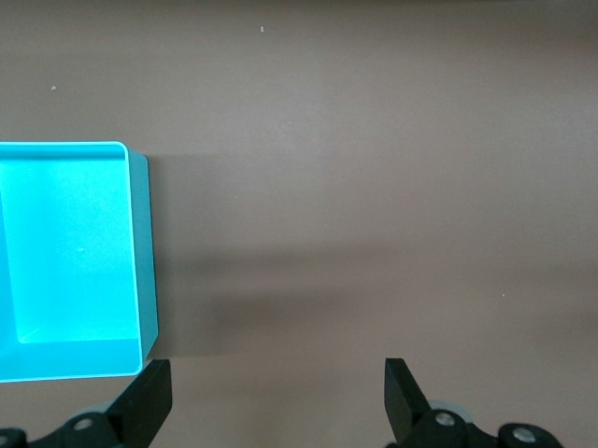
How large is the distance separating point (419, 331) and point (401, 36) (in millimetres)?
494

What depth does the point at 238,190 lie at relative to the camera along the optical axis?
581mm

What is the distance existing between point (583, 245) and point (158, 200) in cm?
73.7

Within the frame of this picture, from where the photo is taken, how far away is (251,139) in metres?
0.572

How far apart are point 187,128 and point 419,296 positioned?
475 mm

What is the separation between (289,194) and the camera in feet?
1.931

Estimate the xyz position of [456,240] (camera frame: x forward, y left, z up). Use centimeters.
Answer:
(62.0, -26.5, -2.1)

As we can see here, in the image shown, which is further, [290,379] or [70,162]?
[290,379]

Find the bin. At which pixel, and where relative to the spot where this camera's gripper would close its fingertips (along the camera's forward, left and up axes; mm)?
(140,243), offset (350, 220, 41)

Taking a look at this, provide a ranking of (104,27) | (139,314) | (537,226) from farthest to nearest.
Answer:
1. (537,226)
2. (104,27)
3. (139,314)

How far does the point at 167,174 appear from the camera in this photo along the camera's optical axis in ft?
1.870

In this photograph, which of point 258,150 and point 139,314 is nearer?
point 139,314

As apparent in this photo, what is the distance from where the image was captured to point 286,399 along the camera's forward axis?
2.087ft

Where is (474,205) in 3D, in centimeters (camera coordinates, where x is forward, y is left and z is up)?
(61.5, -29.4, 3.8)

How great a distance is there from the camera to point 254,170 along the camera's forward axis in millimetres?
579

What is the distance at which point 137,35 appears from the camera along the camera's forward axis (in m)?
0.539

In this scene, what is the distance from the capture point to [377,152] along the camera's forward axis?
1.936 feet

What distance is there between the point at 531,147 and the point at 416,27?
0.915 ft
